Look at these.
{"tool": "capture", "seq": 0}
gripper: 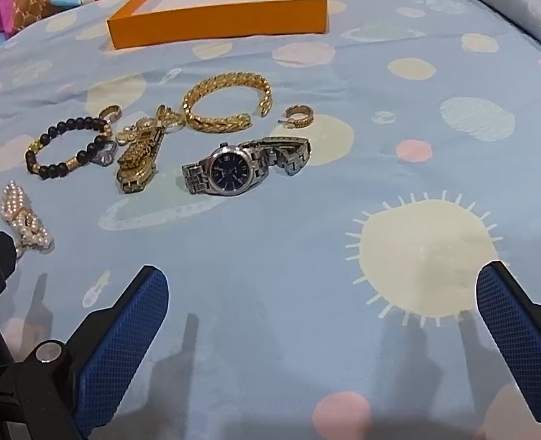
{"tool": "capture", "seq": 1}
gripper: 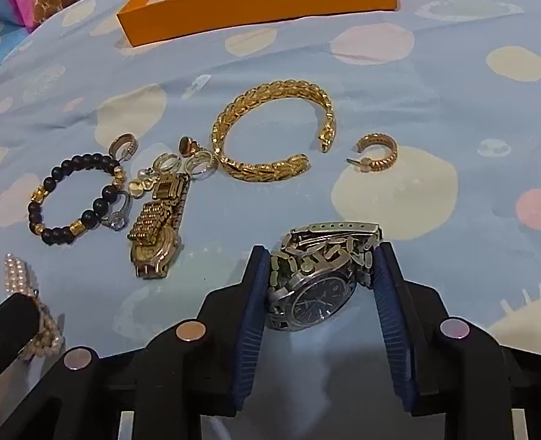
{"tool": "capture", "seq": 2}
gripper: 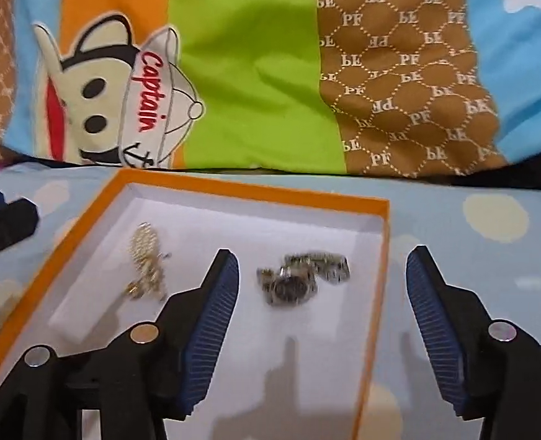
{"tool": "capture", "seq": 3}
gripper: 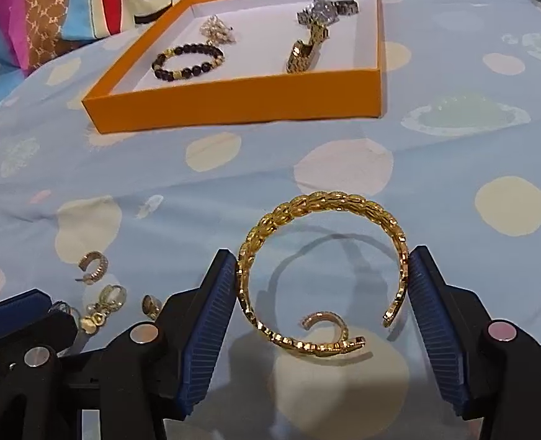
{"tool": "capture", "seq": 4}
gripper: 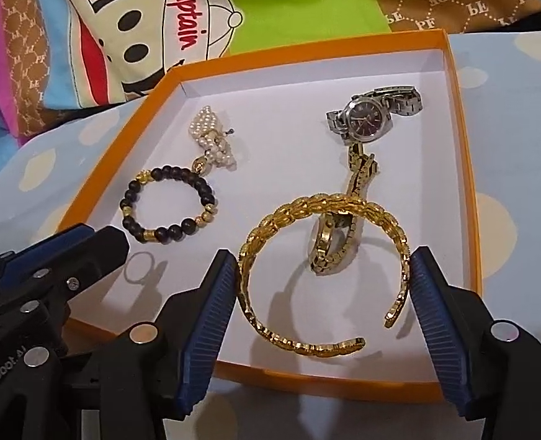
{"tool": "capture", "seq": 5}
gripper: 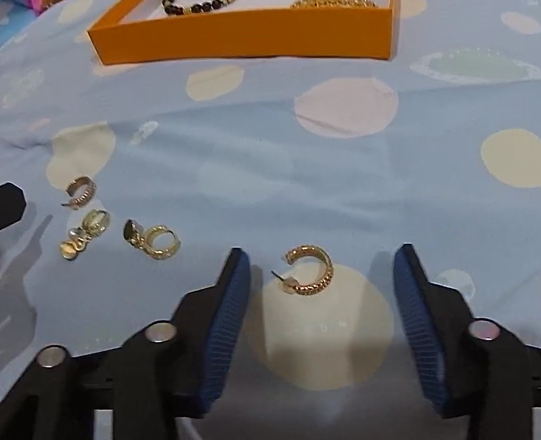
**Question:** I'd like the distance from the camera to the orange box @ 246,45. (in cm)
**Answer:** 20.7 centimeters.

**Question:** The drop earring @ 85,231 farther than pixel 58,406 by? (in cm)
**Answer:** Depth difference is 10.6 centimeters.

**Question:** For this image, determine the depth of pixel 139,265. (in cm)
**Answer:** Estimated at 15.1 centimeters.

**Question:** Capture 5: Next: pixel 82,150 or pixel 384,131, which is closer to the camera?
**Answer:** Pixel 384,131.

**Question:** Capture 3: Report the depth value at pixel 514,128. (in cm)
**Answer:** That's 17.3 centimeters.

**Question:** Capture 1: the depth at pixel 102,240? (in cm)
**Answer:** Looks like 17.1 centimeters.

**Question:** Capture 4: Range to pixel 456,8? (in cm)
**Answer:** Maybe 26.1 centimeters.

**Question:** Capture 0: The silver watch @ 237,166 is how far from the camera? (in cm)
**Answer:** About 18.6 centimeters.

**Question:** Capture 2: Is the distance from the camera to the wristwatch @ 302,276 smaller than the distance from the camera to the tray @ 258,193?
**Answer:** Yep.

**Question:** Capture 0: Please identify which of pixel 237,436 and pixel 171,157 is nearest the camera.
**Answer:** Pixel 237,436 is closest.

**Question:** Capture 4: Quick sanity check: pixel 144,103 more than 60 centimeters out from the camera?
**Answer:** Nope.

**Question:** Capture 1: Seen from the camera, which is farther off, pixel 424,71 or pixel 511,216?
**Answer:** Pixel 424,71, by depth.

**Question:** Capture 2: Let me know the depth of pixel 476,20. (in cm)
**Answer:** The camera is 28.4 centimeters from pixel 476,20.

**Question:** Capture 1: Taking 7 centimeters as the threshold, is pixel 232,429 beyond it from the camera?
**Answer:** Yep.

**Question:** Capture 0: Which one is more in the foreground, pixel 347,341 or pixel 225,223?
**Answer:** It looks like pixel 347,341 is nearer.

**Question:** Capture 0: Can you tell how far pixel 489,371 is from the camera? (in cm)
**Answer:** Around 11.8 centimeters.

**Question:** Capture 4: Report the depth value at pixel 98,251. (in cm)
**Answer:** Somewhere near 15.3 centimeters.

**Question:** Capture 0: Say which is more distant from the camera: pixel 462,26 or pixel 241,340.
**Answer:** Pixel 462,26 is farther.

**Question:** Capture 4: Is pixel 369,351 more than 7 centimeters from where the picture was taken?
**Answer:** Yep.

